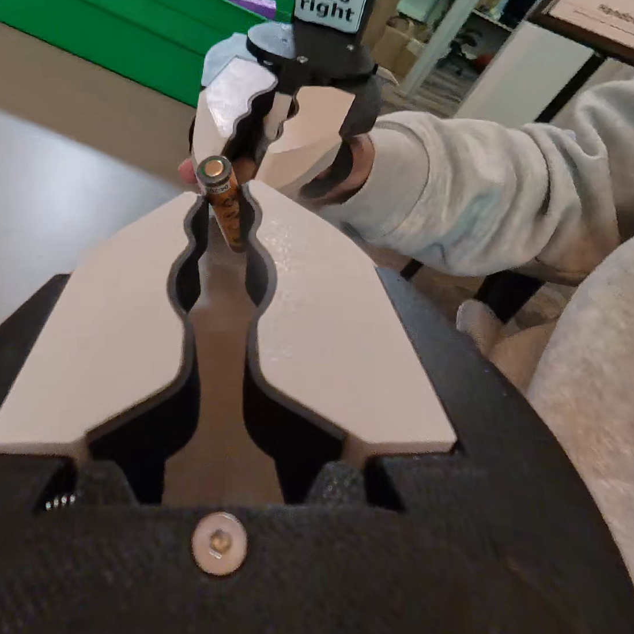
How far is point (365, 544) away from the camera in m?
0.06

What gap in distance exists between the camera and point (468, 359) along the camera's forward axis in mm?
85

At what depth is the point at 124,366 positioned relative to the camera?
2.86 inches

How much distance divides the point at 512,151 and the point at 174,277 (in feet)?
1.21

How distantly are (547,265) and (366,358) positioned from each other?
40.6cm

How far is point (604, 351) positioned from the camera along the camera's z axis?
0.31m

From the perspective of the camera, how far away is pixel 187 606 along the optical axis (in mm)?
50

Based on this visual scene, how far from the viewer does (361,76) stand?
0.23m

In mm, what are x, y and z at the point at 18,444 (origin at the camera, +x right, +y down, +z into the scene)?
(-42, 17, 62)

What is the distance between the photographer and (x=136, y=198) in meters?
0.28

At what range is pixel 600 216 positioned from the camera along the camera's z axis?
1.319 feet

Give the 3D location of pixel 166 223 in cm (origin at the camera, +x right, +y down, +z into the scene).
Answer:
(-3.6, -2.2, 10.3)

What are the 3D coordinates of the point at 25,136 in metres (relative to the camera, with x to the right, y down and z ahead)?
(-0.192, -0.117, 0.258)

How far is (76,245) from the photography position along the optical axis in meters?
0.23

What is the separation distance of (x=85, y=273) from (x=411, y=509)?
0.07 m

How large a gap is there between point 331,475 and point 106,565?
0.03 meters
